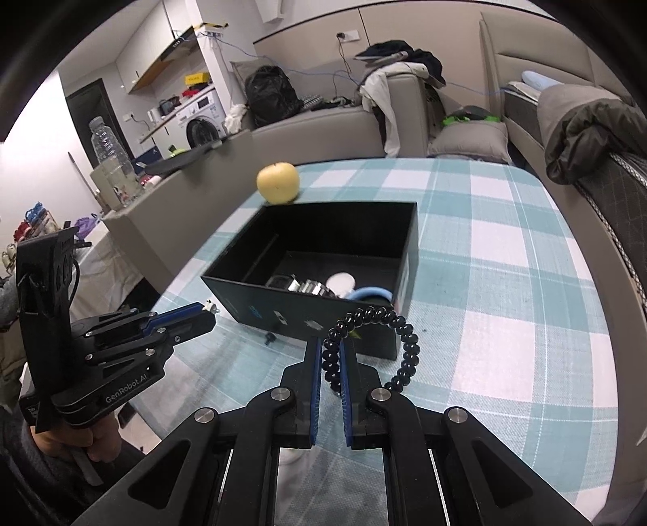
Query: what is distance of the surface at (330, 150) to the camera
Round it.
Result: 133 centimeters
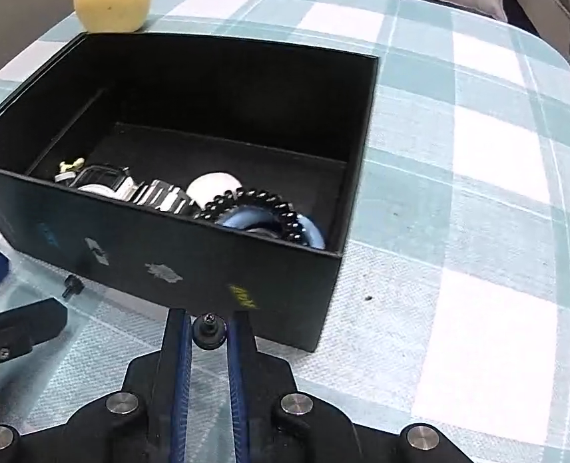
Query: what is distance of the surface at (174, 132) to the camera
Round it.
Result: 25 centimeters
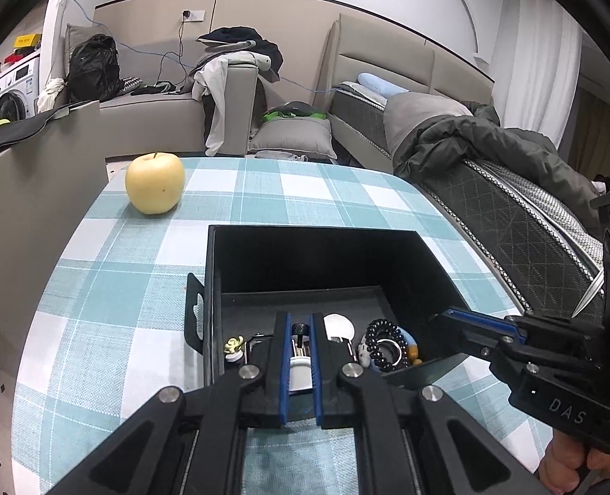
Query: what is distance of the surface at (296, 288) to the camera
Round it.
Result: 22 centimeters
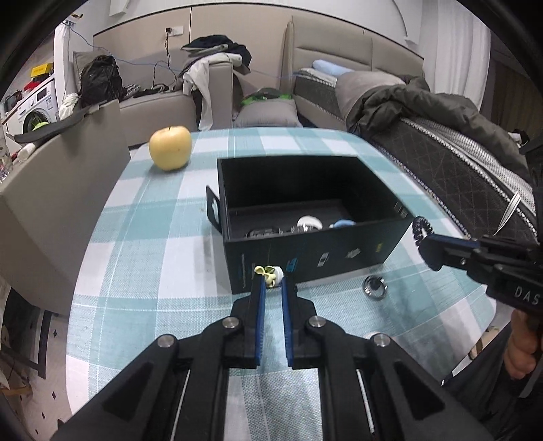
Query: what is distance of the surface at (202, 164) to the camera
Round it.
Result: 33 centimeters
